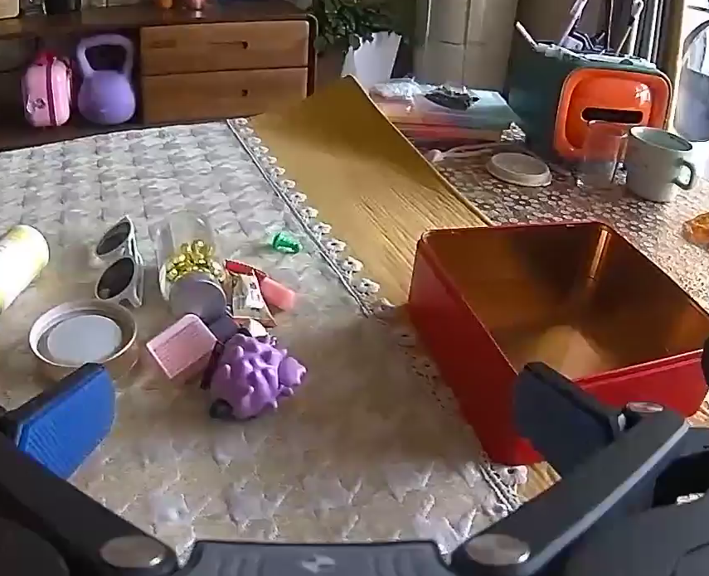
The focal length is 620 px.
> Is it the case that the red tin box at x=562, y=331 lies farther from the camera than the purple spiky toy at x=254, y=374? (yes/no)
Yes
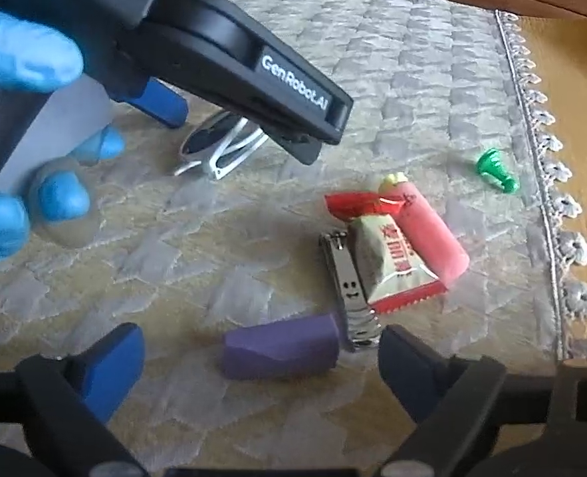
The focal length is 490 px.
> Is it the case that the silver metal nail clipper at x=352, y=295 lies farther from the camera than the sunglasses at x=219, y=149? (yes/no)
No
